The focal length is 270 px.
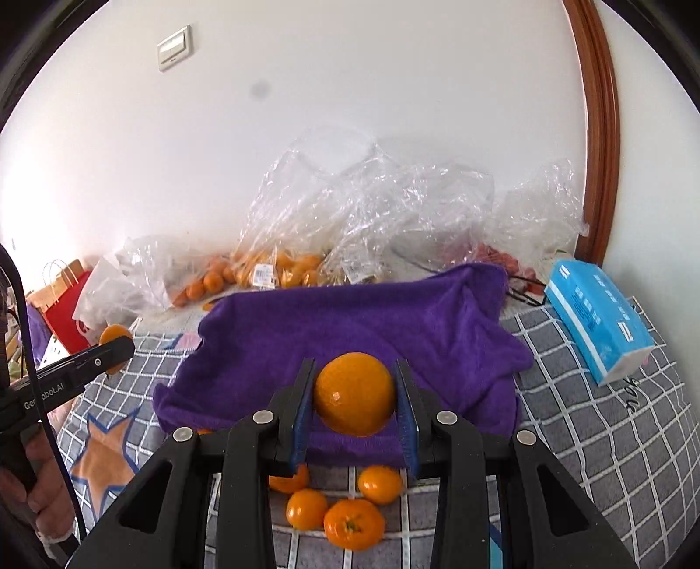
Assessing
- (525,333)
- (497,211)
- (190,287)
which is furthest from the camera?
(190,287)

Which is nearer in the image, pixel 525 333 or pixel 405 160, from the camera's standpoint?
pixel 525 333

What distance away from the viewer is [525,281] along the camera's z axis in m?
0.329

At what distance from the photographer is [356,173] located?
0.390m

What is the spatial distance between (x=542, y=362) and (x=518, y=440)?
0.758ft

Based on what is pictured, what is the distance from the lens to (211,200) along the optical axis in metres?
0.457

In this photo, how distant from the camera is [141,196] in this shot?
45.0cm

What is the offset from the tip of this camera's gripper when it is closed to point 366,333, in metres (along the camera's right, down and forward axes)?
(0.012, 0.005, 0.185)

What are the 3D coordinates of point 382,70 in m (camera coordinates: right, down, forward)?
(0.042, -0.359, 0.312)

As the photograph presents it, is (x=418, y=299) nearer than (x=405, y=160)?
Yes

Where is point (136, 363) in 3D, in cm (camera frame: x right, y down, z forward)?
(-35.4, 10.6, 32.0)

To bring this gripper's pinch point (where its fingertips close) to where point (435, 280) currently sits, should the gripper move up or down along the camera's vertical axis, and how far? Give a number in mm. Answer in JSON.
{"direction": "up", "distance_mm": 59}

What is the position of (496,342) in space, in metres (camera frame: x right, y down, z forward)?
(0.137, 0.042, 0.235)

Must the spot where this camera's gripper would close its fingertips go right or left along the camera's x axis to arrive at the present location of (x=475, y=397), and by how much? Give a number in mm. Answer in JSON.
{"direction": "right", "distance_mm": 104}

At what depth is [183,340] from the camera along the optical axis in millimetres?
352

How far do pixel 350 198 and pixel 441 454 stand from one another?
369 mm

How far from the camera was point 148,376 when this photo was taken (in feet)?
0.973

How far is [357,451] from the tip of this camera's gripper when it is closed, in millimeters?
95

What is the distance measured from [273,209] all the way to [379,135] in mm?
210

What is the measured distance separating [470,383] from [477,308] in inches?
3.33

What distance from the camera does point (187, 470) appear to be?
0.162 feet

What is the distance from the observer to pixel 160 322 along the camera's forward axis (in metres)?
0.402

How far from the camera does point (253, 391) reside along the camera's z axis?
265 mm

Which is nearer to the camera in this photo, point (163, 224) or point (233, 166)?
point (233, 166)

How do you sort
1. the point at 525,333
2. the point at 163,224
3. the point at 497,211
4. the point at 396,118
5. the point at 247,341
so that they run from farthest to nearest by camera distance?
the point at 163,224
the point at 497,211
the point at 396,118
the point at 247,341
the point at 525,333

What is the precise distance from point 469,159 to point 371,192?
0.205 meters

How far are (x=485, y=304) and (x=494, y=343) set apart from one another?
8.4cm
